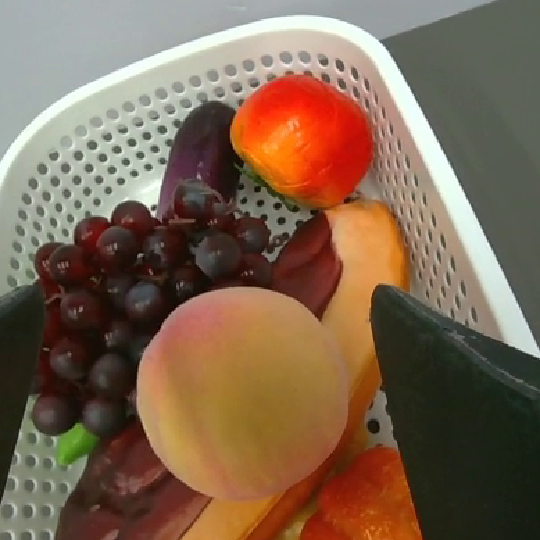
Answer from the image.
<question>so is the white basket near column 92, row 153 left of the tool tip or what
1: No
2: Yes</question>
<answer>2</answer>
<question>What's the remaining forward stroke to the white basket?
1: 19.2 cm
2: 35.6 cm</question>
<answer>1</answer>
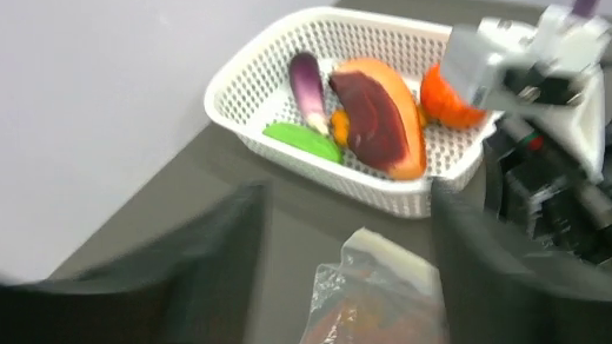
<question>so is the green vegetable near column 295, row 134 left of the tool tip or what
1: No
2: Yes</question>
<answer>2</answer>
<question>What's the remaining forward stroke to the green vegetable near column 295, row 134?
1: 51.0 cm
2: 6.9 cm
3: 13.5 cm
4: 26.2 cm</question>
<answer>4</answer>
